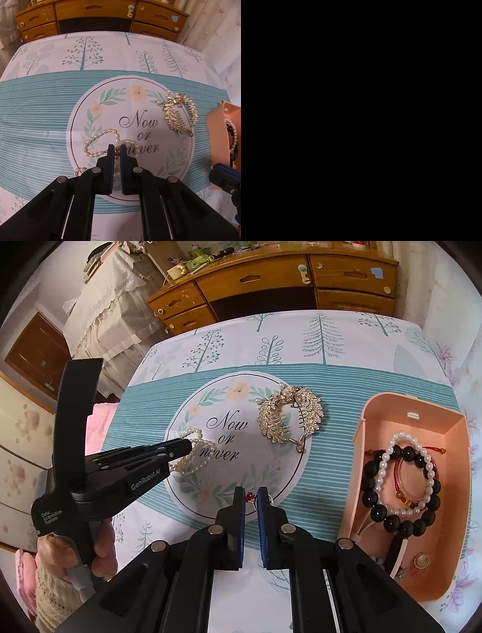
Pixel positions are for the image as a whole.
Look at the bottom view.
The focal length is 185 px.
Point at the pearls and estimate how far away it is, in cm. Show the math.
Pixel: (193, 464)
Edge pixels: (177, 472), (203, 436)
Size in the image = √((203 − 177)² + (472 − 436)²) = 44 px
Actual size ≈ 5.8 cm
Distance from the camera = focal length × actual size / size in the image = 185 × 5.8 / 44 = 24.4 cm
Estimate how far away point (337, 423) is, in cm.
18.2
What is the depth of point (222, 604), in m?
0.150
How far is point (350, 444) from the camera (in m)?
0.170
